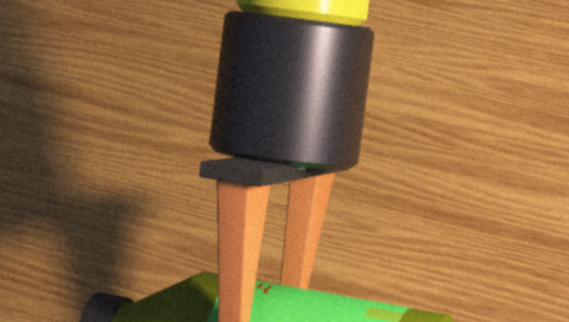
The nearer to the camera, of the spot at pixel [366, 126] and the spot at pixel [308, 93], is the spot at pixel [308, 93].
Of the spot at pixel [174, 229] and the spot at pixel [310, 228], the one sitting further away is the spot at pixel [174, 229].
Measured from the camera, the spot at pixel [311, 147] is 548 millimeters away.
The spot at pixel [366, 126] lies at a distance from the spot at pixel [311, 147] of about 249 millimeters.
The camera's distance to the spot at pixel [508, 87] comes out to 797 millimeters.
The z-distance from the camera to the spot at pixel [435, 86] is 801 millimeters.
